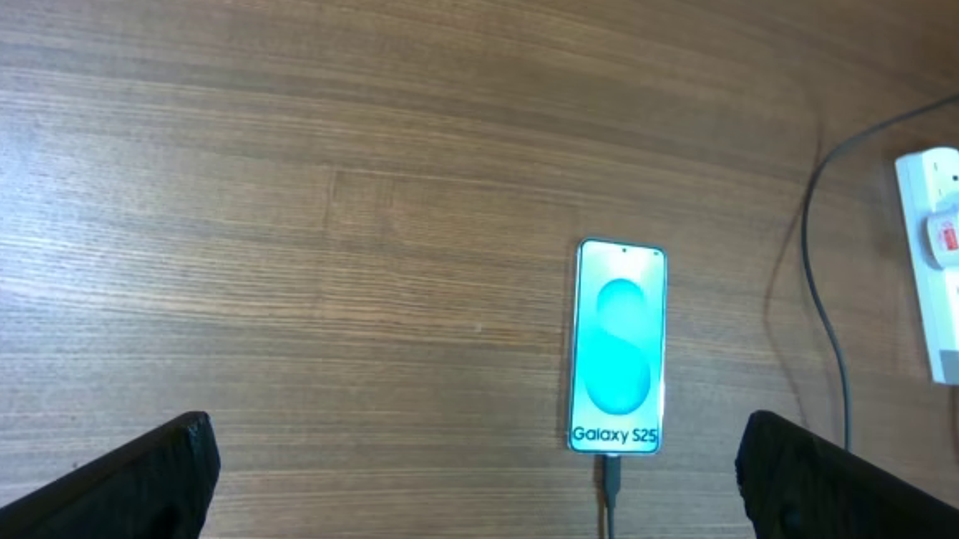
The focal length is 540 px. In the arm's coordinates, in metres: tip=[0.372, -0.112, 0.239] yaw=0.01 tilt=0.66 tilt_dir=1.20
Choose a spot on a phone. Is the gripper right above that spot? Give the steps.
Phone: pixel (619, 304)
Where the gripper would land: (368, 363)
Error right in the picture ≈ 0.171 m
Error up in the picture ≈ 0.040 m
Picture right, in the arm's axes = (cos(yaw), sin(yaw)) = (cos(0.01), sin(0.01)) = (1.000, 0.010)
Picture up, in the arm's axes = (-sin(yaw), cos(yaw)) = (-0.010, 1.000)
Move = error right × picture right + error up × picture up = 0.171 × (1.000, 0.010) + 0.040 × (-0.010, 1.000) = (0.171, 0.042) m
Target = tip + move = (0.372, -0.112) + (0.171, 0.042) = (0.543, -0.070) m
Distance to move = √(0.171² + 0.042²) = 0.176 m
Lined up (within 0.02 m)? 0.176 ≥ 0.02, so no
